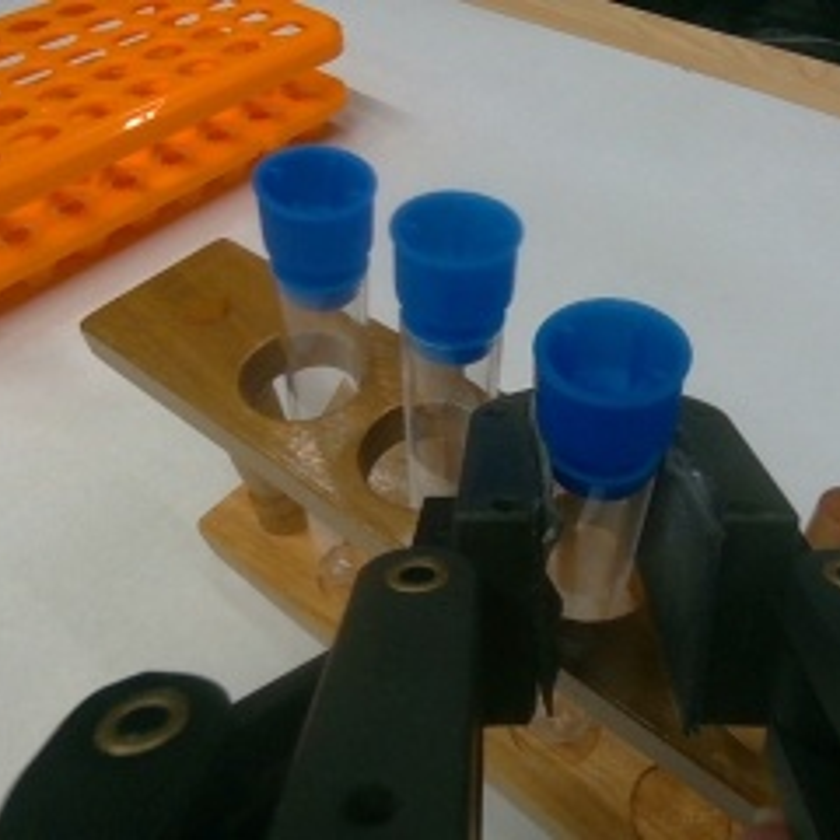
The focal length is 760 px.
Question: Longest visible extent of the blue cap @ (614, 351)?
Answer: 0.021 metres

Question: Give your best guess for how wide the blue cap @ (614, 351) is.
A: 0.014 metres B: 0.024 metres
Answer: A

Question: Please report the distance between the lens and the blue-capped test tube @ (313, 180).
A: 0.106 metres B: 0.061 metres
Answer: A

